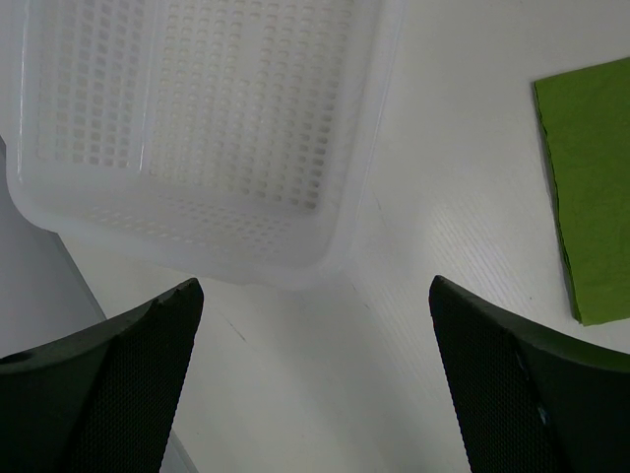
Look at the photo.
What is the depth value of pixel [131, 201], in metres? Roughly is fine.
approximately 0.33m
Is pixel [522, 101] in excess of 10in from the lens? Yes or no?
yes
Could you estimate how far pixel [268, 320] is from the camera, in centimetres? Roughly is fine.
approximately 37cm
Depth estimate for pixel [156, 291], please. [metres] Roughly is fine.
approximately 0.39m
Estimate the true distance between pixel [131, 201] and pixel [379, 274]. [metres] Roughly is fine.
approximately 0.23m
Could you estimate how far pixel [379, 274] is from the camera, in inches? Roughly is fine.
approximately 13in
